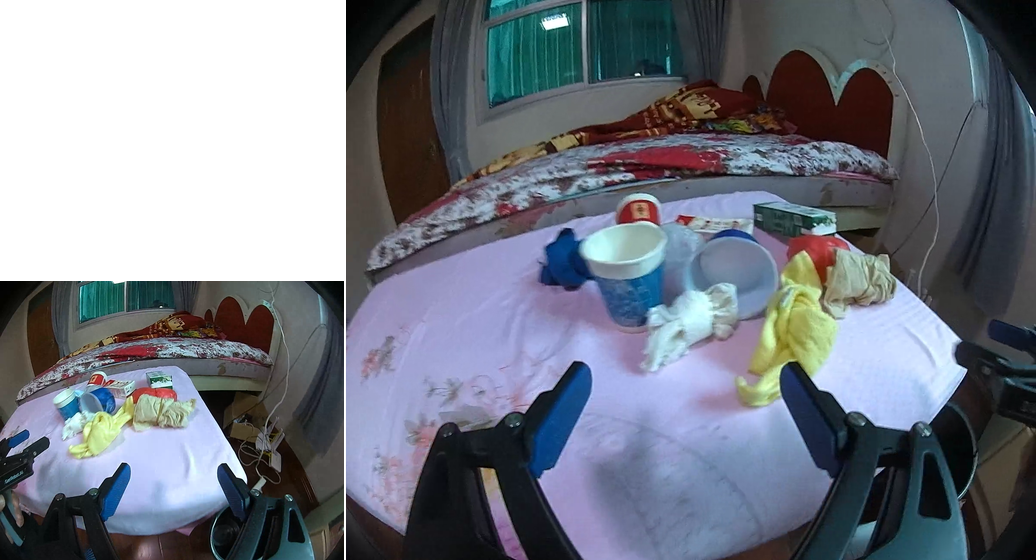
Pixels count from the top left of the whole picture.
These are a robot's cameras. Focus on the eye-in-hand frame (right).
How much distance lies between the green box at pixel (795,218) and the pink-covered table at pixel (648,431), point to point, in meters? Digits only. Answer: 0.305
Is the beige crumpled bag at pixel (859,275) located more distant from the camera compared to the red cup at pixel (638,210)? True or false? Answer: false
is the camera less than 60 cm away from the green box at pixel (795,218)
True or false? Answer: true
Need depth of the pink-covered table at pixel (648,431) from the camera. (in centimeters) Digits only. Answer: 16.8
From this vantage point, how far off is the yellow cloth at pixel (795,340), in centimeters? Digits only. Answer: 18.3
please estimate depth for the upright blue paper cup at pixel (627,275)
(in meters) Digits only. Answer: 0.200
